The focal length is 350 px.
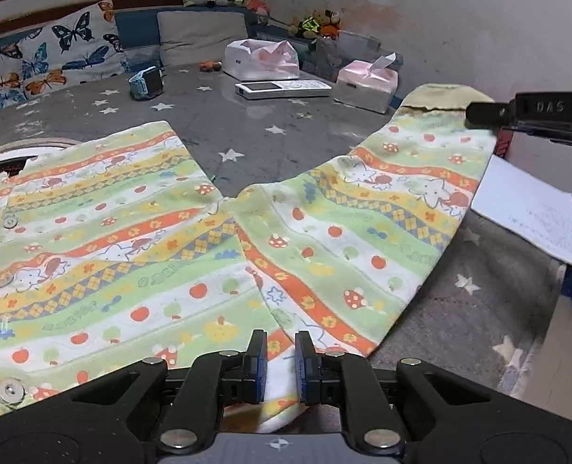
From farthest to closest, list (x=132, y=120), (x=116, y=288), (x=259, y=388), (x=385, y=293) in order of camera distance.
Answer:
1. (x=132, y=120)
2. (x=385, y=293)
3. (x=116, y=288)
4. (x=259, y=388)

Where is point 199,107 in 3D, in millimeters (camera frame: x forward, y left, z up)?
(430, 113, 166)

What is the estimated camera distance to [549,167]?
4.259 ft

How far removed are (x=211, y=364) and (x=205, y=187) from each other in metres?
0.185

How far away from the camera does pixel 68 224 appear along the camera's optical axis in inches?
8.87

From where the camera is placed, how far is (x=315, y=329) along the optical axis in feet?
0.598

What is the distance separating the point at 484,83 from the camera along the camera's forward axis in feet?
4.641

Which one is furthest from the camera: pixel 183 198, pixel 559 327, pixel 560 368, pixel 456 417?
pixel 559 327

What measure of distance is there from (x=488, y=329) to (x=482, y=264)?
70 millimetres

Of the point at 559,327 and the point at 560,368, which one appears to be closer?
the point at 560,368

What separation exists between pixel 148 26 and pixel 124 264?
2.085m

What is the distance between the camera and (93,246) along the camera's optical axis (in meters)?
0.207

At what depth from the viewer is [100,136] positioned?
1.116 ft

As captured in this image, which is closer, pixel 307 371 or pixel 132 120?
pixel 307 371

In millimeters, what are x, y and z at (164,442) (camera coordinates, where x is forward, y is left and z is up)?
(54, 23, -39)

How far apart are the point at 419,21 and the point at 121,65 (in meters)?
1.618

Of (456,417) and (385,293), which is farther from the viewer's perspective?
(385,293)

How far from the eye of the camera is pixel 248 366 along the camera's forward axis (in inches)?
4.06

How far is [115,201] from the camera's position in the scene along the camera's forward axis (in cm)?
24.8

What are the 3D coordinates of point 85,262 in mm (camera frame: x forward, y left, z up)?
(183, 120, -17)

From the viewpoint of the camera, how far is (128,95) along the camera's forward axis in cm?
45.1

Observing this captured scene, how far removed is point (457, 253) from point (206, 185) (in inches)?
8.27

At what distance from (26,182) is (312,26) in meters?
2.113
